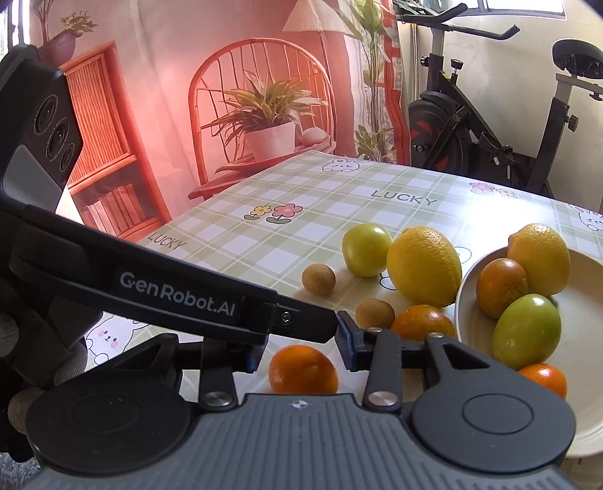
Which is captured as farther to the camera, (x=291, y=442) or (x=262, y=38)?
(x=262, y=38)

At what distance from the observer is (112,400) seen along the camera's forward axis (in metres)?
0.047

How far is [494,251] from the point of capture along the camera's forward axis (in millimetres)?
196

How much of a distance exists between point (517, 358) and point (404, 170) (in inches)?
15.38

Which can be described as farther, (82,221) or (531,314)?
(82,221)

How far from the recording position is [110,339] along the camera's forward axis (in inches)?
8.94

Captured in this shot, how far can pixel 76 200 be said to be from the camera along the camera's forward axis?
49.5cm

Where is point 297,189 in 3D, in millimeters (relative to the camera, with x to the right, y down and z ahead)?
(-2, -94, 441)

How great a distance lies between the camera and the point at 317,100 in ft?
2.319

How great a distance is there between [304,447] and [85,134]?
0.679m

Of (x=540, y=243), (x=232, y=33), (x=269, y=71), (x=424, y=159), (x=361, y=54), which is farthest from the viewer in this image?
(x=424, y=159)

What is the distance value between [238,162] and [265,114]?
143mm

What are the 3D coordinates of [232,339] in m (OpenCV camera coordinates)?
(-0.020, 0.027, 0.079)

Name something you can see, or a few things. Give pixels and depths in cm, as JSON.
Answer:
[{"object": "checked tablecloth", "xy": [264, 241], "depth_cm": 32.8}]

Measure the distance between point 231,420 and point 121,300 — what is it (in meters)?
0.042

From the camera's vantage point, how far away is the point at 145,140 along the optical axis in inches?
21.04

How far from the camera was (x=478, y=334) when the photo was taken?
162 mm

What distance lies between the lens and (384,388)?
61 mm
